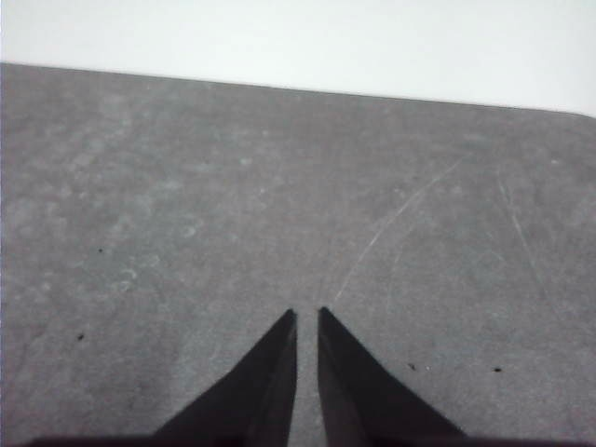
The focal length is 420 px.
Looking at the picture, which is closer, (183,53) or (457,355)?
(457,355)

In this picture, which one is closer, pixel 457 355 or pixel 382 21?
pixel 457 355

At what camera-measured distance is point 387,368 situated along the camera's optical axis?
9.91 inches

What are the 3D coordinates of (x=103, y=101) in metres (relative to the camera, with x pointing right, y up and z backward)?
(-0.273, 0.163, -0.571)

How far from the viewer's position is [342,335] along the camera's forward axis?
103mm

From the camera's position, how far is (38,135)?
0.47 meters

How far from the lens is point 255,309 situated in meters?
0.28

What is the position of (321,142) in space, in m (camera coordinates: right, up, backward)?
(0.020, 0.100, -0.525)

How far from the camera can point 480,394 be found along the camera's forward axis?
24.4cm

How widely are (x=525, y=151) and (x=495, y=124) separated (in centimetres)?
9.4

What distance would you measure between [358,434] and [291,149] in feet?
1.47

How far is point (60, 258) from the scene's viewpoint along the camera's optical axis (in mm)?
305

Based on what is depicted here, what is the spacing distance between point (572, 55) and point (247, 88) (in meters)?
0.49

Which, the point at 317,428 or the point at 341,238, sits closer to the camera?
the point at 317,428

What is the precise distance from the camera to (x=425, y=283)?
0.32 meters

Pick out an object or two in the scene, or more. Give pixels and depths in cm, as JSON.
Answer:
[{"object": "desk", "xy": [186, 204], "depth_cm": 38.0}]

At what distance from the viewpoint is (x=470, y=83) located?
2.160 feet

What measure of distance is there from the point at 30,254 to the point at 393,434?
1.051 feet
